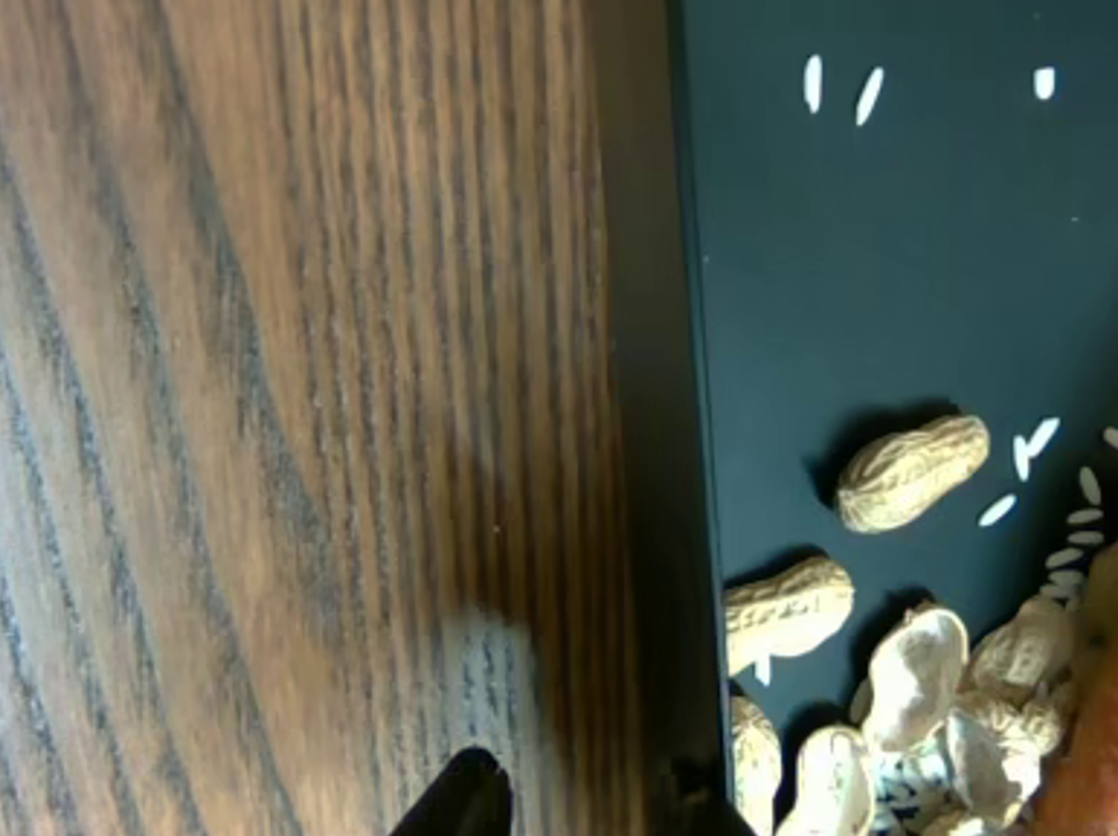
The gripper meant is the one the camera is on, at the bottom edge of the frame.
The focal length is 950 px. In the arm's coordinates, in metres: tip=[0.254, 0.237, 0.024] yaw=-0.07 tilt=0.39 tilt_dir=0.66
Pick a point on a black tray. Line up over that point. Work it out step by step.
Black tray: at (904, 268)
Spot straight below the gripper: (505, 669)
Gap right in the picture: about 0.054 m
Gap up in the picture: about 0.053 m
Picture right, in the arm's axes = (cos(yaw), sin(yaw)) = (cos(-0.07), sin(-0.07)) = (0.998, -0.070)
Picture up, in the arm's axes = (-sin(yaw), cos(yaw)) = (0.070, 0.998)
Move = gap right * picture right + gap up * picture up = 0.054 * (0.998, -0.070) + 0.053 * (0.070, 0.998) = (0.058, 0.049) m
Target = tip + move = (0.254, 0.237) + (0.058, 0.049) = (0.312, 0.286) m
Length of the move = sqrt(0.058^2 + 0.049^2) = 0.076 m
Lined up before moving (within 0.02 m)? 0.076 >= 0.02, so no
